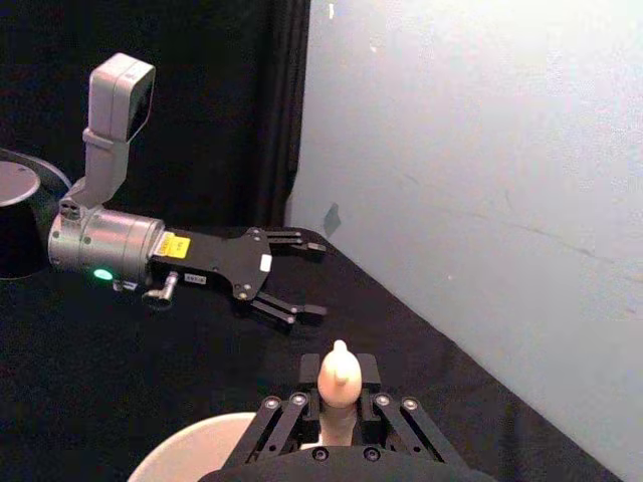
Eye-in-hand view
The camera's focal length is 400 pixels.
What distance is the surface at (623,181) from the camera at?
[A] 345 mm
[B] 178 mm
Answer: A
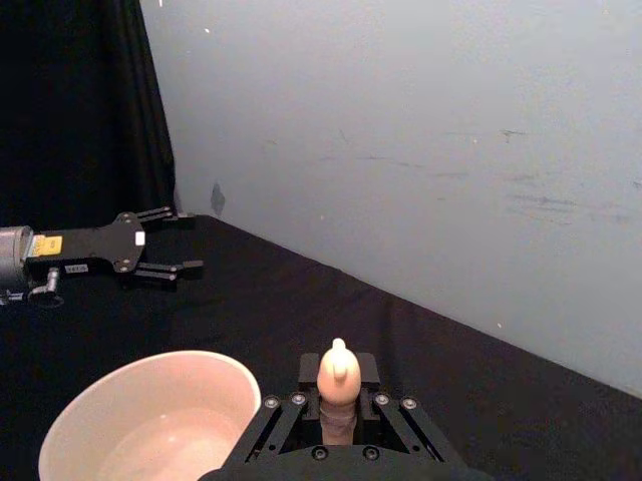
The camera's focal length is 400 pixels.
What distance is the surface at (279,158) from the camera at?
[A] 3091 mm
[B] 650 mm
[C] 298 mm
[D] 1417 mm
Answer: B
